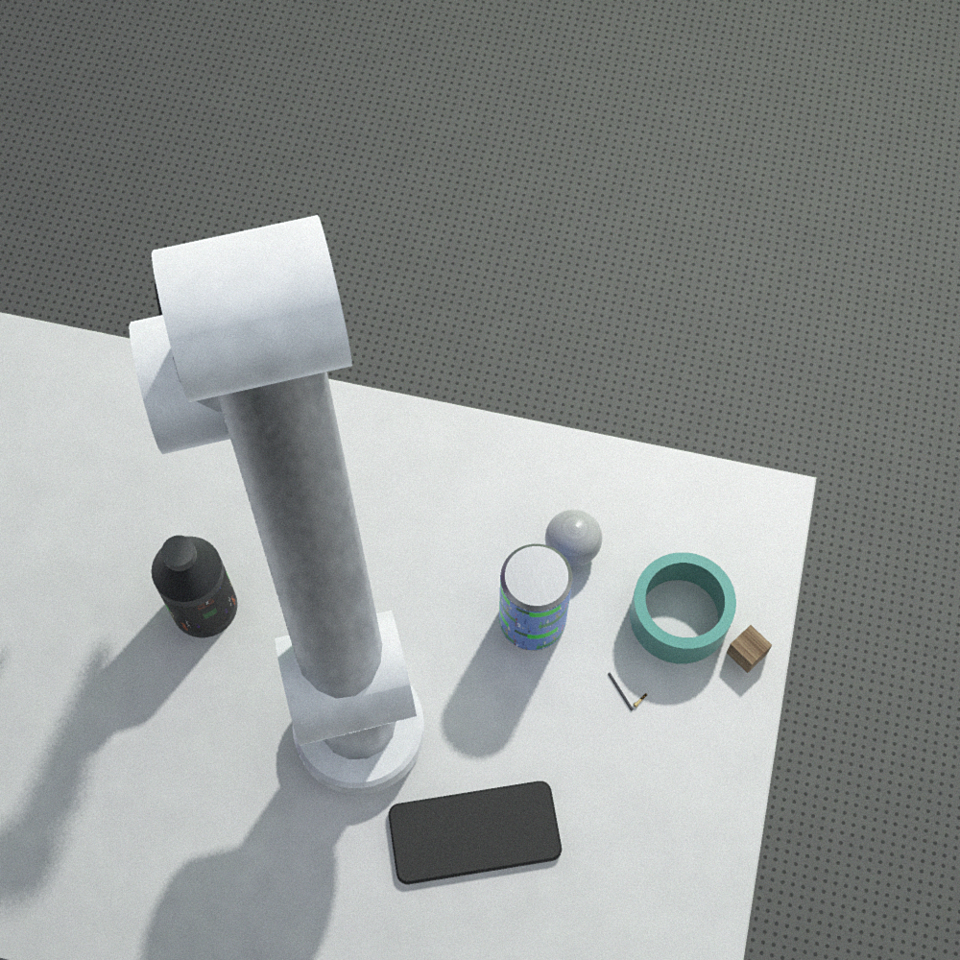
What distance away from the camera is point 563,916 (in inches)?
55.72

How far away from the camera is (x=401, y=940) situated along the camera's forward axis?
55.38 inches

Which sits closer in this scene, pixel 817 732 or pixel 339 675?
pixel 339 675

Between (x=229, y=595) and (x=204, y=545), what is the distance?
75mm

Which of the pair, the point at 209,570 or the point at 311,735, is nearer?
the point at 311,735

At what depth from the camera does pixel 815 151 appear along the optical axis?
278.8cm

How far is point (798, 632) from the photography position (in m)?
2.42

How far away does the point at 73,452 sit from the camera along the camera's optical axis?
160.5 centimetres

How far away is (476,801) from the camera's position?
1450 millimetres

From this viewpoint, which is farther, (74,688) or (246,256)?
(74,688)

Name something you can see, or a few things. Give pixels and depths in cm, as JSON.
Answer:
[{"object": "phone", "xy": [474, 832], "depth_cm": 143.8}, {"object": "can", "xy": [535, 596], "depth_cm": 141.2}]

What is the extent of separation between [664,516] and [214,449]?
466 millimetres

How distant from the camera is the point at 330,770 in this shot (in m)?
1.44

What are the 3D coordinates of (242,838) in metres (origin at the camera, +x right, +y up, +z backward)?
(-0.220, -0.332, -1.444)

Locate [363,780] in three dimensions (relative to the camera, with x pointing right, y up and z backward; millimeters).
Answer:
(-107, -276, -1431)

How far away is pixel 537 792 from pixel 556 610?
0.18 m

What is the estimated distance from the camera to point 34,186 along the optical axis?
108.51 inches

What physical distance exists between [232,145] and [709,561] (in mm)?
1599
